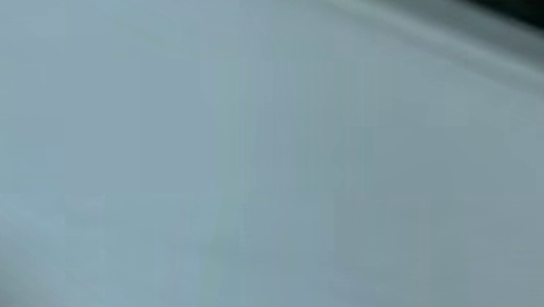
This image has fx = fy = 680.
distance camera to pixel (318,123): 47.7 centimeters
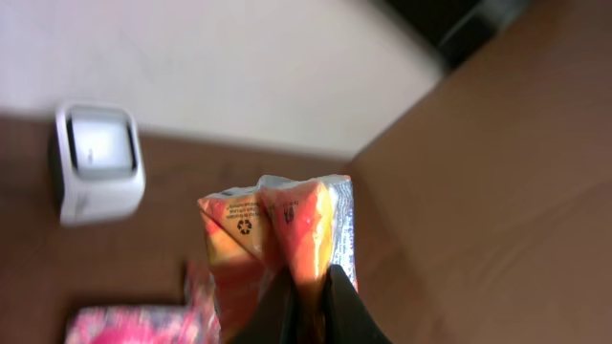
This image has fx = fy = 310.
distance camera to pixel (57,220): 37.3 centimeters
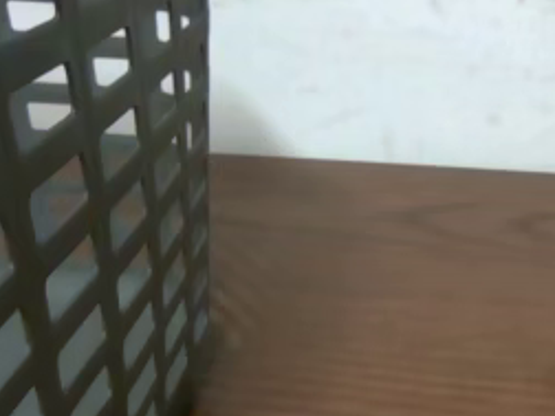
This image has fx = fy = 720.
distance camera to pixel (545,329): 39.1 centimeters
